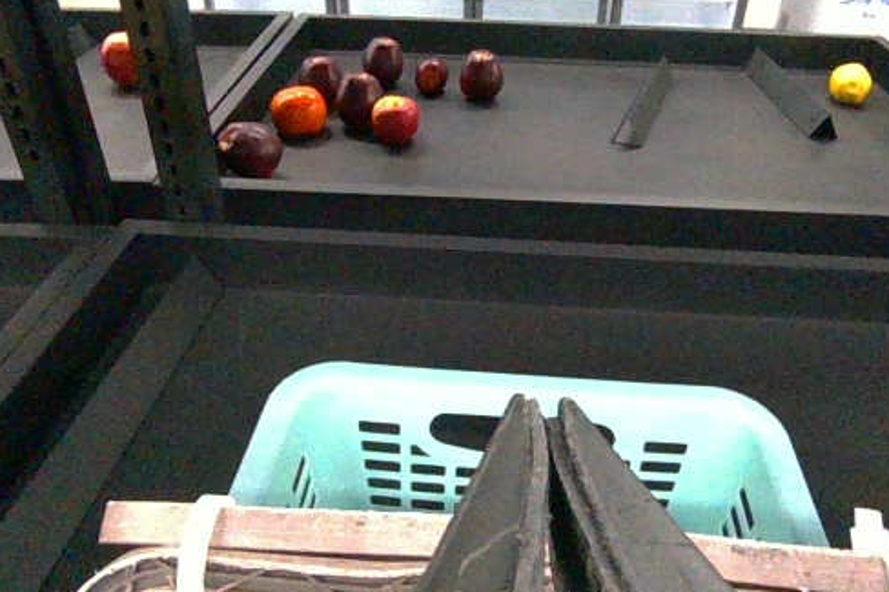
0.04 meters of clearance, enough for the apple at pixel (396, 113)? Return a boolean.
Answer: false
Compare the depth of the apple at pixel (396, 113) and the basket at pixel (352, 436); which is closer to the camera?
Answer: the basket
